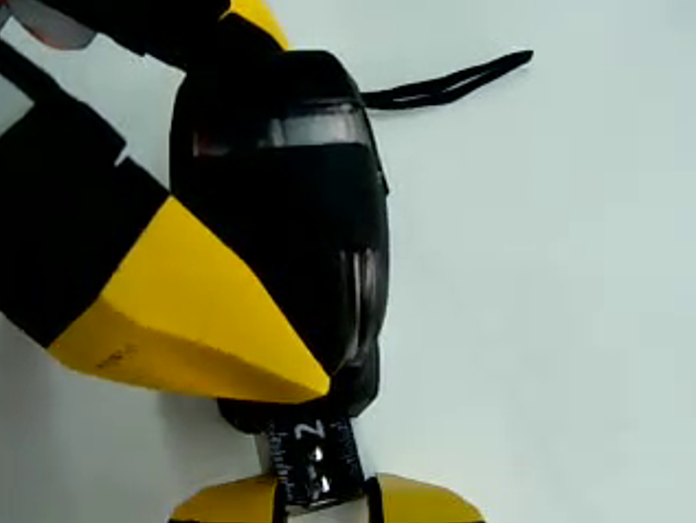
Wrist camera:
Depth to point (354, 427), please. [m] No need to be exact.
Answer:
Approximately 0.14 metres.
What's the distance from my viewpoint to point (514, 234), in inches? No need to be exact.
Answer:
Depth: 7 inches.
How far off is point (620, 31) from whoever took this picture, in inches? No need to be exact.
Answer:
Close to 12 inches.
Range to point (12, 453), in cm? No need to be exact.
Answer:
Estimated at 12 centimetres.
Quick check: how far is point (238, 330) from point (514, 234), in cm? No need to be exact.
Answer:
I'd say 14 centimetres.
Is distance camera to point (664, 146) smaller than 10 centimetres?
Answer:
No.
